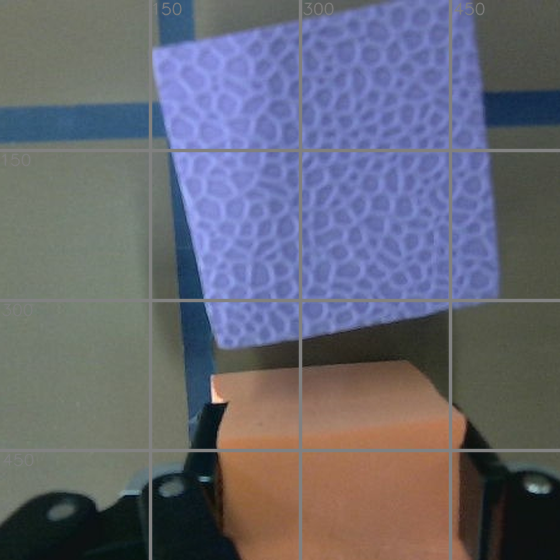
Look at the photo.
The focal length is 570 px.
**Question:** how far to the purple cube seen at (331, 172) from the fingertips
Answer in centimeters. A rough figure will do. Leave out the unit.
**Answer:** 8

